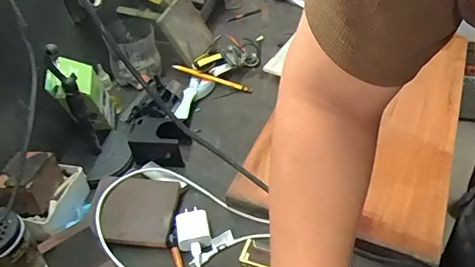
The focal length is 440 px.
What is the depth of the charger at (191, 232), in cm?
59.5
